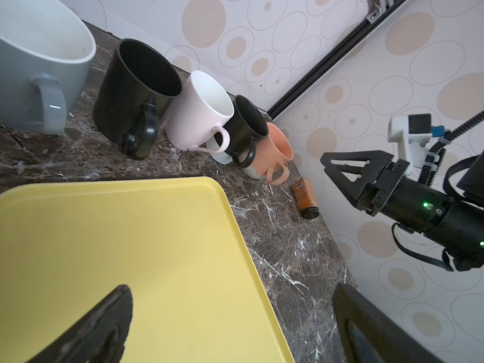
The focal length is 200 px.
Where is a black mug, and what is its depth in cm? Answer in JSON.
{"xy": [145, 99], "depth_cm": 22.5}
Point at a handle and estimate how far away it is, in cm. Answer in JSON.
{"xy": [51, 92], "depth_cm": 15.0}
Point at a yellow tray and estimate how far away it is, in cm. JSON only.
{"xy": [69, 240], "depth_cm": 18.7}
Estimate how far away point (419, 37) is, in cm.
55.2
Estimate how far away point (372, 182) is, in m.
0.272
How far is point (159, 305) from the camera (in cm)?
21.4
